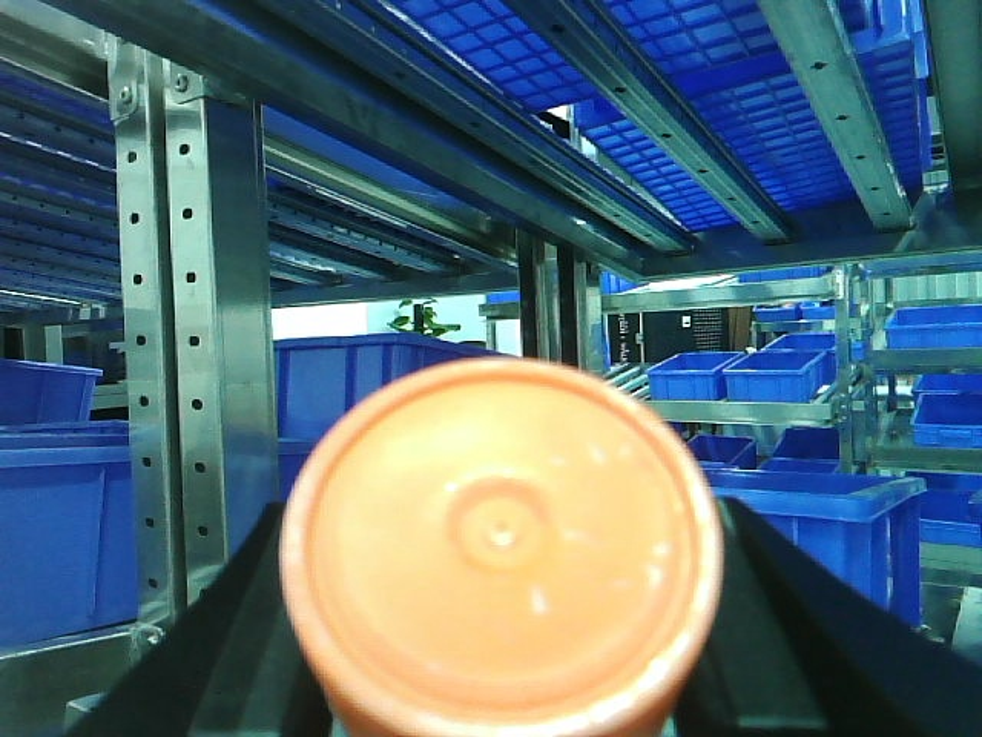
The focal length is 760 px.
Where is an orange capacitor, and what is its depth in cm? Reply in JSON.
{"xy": [502, 548], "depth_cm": 8.2}
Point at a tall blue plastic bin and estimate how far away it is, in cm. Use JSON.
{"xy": [326, 375], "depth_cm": 102.6}
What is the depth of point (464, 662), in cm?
7.5
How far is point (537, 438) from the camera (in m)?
0.09
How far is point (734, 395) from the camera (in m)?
2.29
